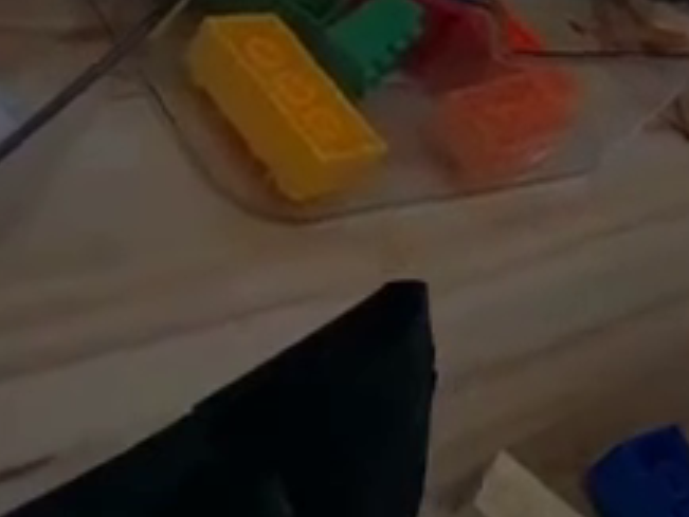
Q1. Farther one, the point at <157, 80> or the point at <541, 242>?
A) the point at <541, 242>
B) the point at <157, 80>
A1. A

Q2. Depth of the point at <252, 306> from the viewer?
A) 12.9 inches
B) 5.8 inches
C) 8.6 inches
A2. A

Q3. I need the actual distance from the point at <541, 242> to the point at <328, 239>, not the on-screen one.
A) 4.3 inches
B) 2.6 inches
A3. A

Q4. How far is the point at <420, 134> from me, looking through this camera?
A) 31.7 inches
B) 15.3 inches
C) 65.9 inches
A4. B

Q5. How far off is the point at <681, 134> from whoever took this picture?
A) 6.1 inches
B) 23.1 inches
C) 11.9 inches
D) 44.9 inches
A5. B

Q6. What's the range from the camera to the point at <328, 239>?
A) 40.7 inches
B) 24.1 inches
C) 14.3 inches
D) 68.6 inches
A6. C

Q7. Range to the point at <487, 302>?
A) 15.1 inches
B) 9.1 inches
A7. A

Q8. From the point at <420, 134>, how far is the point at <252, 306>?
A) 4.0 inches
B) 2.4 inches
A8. A

